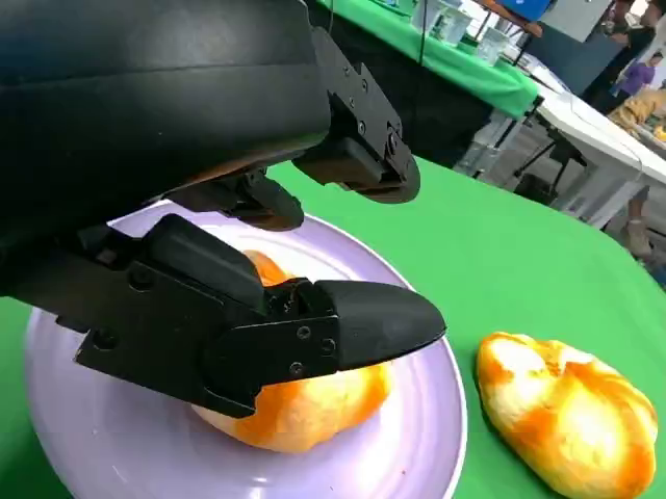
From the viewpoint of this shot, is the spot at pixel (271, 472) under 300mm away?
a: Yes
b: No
a

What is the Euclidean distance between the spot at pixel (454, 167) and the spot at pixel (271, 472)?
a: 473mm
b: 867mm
b

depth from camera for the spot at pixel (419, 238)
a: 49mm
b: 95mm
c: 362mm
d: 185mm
c

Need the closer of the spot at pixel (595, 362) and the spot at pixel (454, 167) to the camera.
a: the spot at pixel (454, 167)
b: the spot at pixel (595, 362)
b

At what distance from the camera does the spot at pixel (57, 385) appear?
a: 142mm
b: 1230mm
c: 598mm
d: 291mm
a

